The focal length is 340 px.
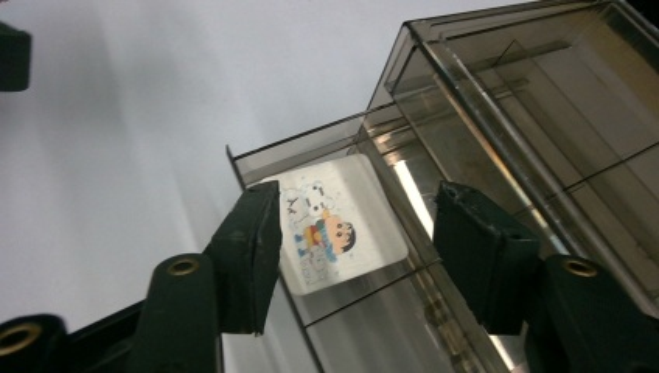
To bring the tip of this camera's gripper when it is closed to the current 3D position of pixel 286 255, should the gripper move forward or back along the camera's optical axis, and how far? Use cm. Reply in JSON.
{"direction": "forward", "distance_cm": 3.5}

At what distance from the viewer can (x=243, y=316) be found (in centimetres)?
6.6

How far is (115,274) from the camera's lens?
168mm

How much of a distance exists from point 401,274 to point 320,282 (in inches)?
2.58

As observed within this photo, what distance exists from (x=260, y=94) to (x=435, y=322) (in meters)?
0.179

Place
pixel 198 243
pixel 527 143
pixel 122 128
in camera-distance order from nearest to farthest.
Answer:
1. pixel 527 143
2. pixel 198 243
3. pixel 122 128

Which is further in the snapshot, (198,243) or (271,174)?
(198,243)

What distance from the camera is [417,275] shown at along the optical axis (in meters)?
0.182

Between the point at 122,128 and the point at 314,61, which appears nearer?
the point at 122,128

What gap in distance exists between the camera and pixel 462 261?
81 mm

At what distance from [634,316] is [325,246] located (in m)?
0.109

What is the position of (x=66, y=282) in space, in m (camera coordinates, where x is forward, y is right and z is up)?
(0.163, -0.128, -0.047)

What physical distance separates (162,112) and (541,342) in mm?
223

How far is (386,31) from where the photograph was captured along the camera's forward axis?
28.3cm

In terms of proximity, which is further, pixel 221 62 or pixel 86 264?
pixel 221 62

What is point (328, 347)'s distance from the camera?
0.553 feet

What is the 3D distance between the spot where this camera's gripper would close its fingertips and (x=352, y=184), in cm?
5.1

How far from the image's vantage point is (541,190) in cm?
10.4

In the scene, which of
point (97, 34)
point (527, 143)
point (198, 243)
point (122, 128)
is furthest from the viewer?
point (97, 34)

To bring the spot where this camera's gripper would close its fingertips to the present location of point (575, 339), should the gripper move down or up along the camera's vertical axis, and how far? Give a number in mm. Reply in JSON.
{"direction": "down", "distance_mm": 17}

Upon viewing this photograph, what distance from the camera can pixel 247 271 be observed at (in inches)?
2.50

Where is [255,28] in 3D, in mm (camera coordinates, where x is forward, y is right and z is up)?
(260, -57, 121)

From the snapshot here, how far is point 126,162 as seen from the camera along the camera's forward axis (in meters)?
0.195

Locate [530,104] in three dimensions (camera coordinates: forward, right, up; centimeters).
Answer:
(17.3, 10.4, 4.2)

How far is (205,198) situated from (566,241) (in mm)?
169

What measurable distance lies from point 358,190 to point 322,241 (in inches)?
1.21

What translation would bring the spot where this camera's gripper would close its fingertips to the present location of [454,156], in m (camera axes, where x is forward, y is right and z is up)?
(0.017, 0.039, 0.018)
